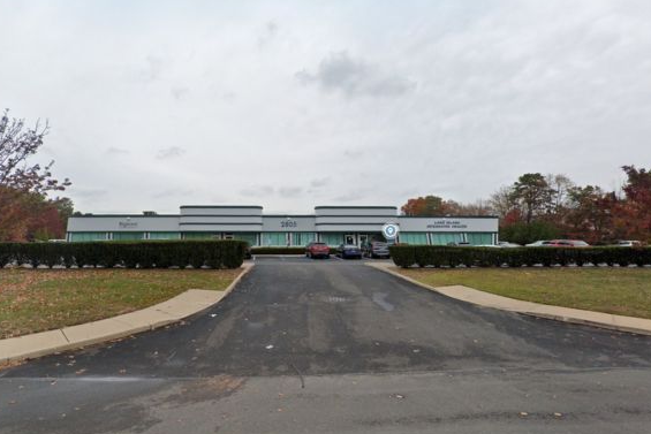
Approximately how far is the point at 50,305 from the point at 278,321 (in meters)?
5.36

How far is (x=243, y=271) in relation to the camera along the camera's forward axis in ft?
63.0

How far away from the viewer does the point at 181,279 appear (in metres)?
15.5

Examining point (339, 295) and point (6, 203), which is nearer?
point (339, 295)

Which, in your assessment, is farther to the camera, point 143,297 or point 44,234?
point 44,234

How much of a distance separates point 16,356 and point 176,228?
4653cm

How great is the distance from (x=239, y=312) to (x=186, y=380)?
15.5ft

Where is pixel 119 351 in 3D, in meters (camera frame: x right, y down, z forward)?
(-3.33, 2.18, 6.87)

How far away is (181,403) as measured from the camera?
4678 mm

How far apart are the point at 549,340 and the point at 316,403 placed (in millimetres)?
5186

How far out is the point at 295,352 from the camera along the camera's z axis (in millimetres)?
6851

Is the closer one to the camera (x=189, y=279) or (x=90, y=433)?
(x=90, y=433)

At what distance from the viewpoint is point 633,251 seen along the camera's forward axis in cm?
2365

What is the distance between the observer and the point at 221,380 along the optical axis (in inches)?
217

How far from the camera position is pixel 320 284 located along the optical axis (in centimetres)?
1508

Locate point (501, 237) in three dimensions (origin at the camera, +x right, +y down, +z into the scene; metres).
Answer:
(25.60, 3.04, 61.28)

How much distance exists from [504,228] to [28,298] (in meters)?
61.4

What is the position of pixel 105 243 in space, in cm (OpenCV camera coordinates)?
(-999, 121, 1934)

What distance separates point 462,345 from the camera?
7.27 metres

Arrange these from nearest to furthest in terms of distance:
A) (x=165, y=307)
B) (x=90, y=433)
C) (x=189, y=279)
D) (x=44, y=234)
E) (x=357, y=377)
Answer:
1. (x=90, y=433)
2. (x=357, y=377)
3. (x=165, y=307)
4. (x=189, y=279)
5. (x=44, y=234)

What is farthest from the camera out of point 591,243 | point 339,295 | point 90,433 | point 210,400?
point 591,243

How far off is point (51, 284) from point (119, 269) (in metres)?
5.24

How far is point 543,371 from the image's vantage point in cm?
589
